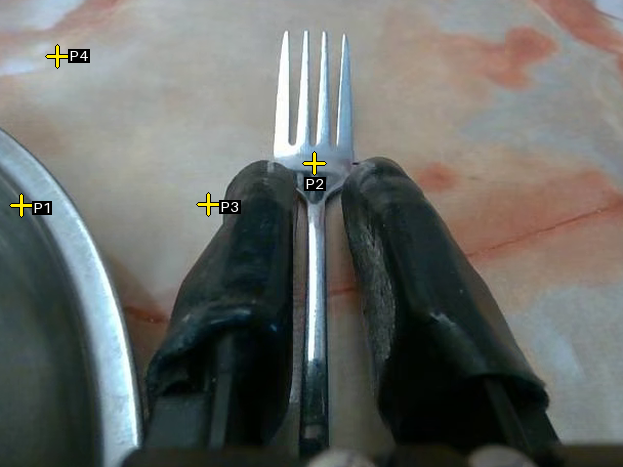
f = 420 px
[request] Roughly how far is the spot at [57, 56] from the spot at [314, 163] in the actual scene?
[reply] 3.8 inches
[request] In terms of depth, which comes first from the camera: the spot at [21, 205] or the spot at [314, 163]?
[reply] the spot at [21, 205]
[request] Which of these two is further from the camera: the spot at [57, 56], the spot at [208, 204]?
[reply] the spot at [57, 56]
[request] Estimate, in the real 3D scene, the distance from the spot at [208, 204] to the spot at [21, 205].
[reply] 1.6 inches
